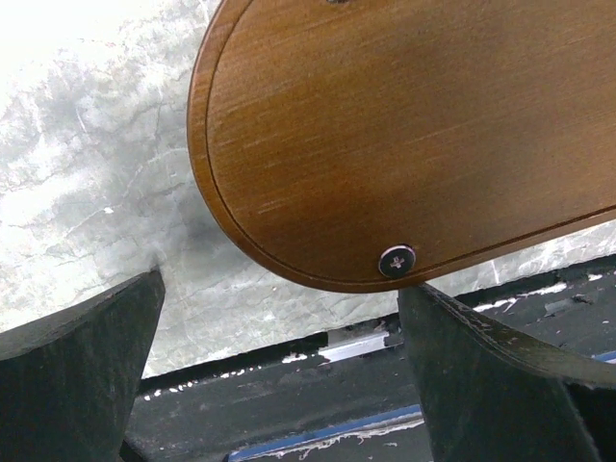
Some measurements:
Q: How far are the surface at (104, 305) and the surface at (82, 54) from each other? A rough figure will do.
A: about 66 millimeters
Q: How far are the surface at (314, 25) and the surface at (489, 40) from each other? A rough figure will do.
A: about 44 millimeters
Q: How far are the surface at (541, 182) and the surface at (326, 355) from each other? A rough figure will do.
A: about 112 millimeters
